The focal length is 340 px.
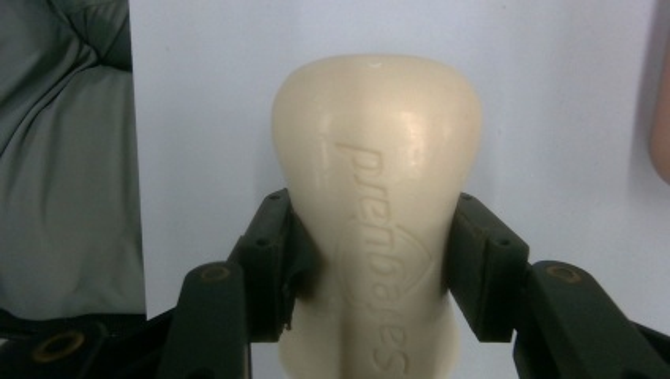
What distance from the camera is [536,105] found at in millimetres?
132

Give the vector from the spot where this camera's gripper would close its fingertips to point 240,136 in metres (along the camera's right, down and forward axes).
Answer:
(-0.045, -0.029, 0.022)

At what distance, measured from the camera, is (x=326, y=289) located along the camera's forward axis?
83mm

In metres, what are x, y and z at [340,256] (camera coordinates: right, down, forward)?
(0.002, 0.016, 0.081)

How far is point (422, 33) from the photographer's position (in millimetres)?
128

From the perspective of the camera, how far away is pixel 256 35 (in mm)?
128

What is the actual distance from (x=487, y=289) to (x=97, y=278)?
228 mm

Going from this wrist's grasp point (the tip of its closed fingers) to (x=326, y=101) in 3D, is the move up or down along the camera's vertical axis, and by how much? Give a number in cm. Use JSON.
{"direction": "up", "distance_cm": 2.8}

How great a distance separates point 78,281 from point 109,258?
28mm

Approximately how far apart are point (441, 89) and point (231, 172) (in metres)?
0.088

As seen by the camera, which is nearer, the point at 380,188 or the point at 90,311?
the point at 380,188

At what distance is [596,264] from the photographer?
0.142 metres

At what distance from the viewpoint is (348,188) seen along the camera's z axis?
0.078 metres

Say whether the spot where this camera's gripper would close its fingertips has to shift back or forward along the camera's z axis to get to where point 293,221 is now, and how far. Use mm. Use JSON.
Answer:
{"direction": "back", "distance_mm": 23}

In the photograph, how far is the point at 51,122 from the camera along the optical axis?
0.202m

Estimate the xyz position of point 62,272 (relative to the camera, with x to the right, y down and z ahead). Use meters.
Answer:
(-0.167, 0.050, 0.209)

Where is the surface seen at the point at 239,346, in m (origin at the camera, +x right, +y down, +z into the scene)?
(-0.014, 0.023, 0.051)

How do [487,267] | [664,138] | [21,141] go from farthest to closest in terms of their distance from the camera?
1. [21,141]
2. [664,138]
3. [487,267]

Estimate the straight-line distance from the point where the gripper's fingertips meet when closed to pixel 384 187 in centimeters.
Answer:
3.6

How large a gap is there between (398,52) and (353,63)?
57 millimetres

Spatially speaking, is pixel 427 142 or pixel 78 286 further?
pixel 78 286

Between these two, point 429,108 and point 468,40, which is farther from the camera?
point 468,40

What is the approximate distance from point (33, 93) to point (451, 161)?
247 mm

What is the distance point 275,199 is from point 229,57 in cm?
6.7

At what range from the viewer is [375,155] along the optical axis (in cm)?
7.6

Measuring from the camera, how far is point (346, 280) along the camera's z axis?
0.081 m

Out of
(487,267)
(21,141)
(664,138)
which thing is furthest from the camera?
(21,141)
